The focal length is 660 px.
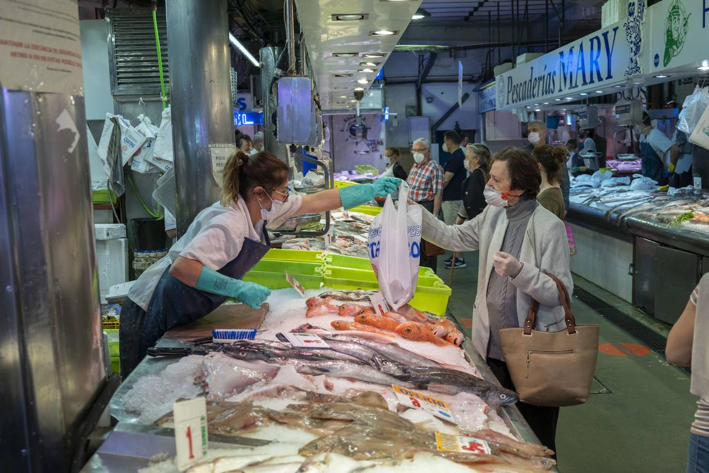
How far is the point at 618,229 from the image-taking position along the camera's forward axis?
7988 millimetres

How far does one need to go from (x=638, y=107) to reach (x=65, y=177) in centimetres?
952

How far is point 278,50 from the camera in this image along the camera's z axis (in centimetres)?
777

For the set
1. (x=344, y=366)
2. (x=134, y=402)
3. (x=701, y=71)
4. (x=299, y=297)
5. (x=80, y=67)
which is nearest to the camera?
(x=80, y=67)

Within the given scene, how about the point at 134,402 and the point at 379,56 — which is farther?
the point at 379,56

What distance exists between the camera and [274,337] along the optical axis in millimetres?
3076

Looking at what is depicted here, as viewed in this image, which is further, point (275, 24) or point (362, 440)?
point (275, 24)

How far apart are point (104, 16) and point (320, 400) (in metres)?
10.4

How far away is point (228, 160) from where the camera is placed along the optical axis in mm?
3398

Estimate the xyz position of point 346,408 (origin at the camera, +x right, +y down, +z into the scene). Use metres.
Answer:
(-0.03, 0.57, 2.18)

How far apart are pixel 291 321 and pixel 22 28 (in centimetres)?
220

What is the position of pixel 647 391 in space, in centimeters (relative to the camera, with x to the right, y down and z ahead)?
(239, 126, 537)

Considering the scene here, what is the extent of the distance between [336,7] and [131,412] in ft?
7.47

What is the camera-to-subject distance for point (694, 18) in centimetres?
605

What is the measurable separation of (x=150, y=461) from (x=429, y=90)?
2120 cm

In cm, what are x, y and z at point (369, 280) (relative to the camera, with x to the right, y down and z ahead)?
(10, 30, 443)

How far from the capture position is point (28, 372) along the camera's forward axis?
1.65 metres

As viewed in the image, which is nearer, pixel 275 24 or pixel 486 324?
pixel 486 324

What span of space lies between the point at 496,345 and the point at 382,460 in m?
1.82

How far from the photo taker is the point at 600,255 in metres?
8.95

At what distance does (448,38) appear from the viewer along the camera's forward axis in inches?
757

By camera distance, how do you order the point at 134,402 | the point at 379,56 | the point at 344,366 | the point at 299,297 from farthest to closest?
1. the point at 379,56
2. the point at 299,297
3. the point at 344,366
4. the point at 134,402

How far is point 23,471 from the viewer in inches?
66.3
